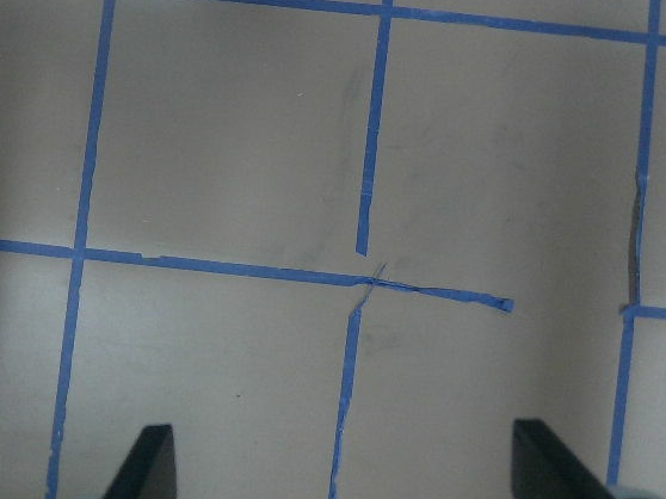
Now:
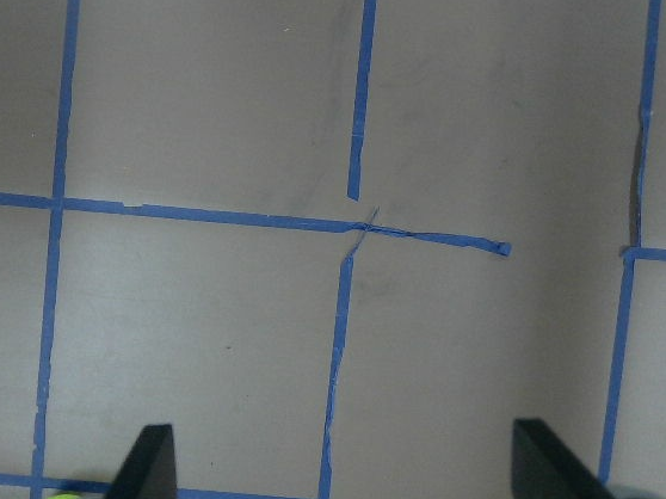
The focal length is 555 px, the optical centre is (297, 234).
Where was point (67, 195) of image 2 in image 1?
[88, 245]
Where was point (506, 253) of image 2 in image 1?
[509, 309]
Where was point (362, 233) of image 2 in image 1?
[369, 287]
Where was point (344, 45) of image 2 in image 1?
[354, 109]
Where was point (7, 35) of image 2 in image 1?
[39, 95]
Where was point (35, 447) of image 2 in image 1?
[47, 489]
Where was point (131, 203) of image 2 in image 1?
[149, 254]
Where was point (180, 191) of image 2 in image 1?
[196, 244]
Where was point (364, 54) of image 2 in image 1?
[373, 117]
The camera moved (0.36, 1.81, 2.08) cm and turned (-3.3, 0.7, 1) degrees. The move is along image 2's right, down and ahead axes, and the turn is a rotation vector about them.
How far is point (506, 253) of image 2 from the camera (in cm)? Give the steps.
Match in image 1: (509, 309)
Lens distortion: small
Without the rotation = (509, 309) rotated by (3.3, -0.7, -1) degrees = (501, 273)
Disparity in y = 273 - 253 = 20 px
Pixels from centre = 273 - 234 = 39 px
Depth = (focal length * move down - pixels from centre * move ahead) / disparity = (555 * 1.81 - 39 * 2.08) / 20 = (1004.55 - 81.12) / 20 = 923.43 / 20 = 46.2 cm
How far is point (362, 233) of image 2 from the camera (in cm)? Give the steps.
Match in image 1: (369, 287)
Lens distortion: small
Without the rotation = (369, 287) rotated by (3.3, -0.7, -1) degrees = (362, 254)
Disparity in y = 254 - 233 = 21 px
Pixels from centre = 254 - 234 = 20 px
Depth = (focal length * move down - pixels from centre * move ahead) / disparity = (555 * 1.81 - 20 * 2.08) / 21 = (1004.55 - 41.6) / 21 = 962.95 / 21 = 45.9 cm
